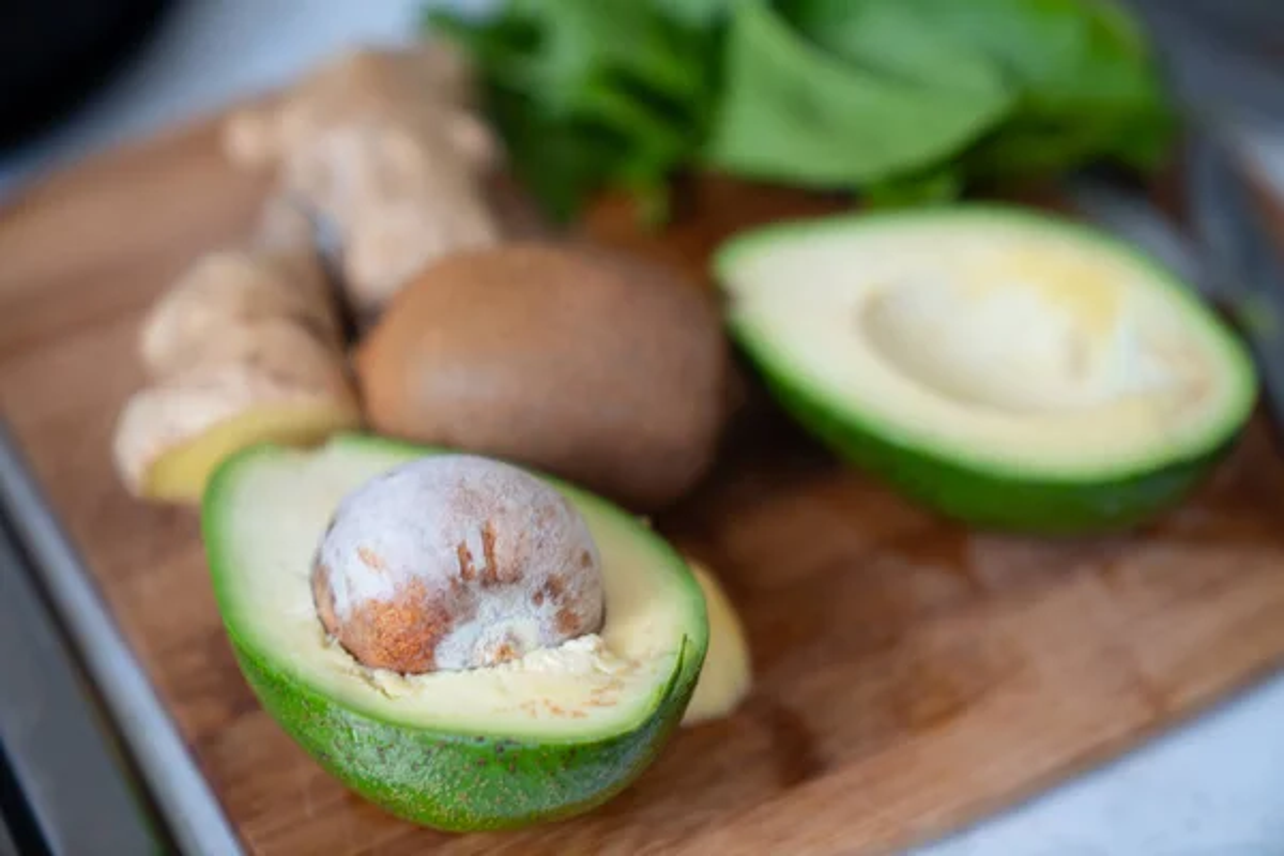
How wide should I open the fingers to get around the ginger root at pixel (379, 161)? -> approx. 50 mm
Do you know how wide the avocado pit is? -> approx. 42 mm
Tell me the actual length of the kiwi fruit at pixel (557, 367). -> approx. 61 mm
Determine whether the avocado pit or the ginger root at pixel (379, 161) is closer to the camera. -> the avocado pit
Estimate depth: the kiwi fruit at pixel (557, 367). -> approx. 358 mm
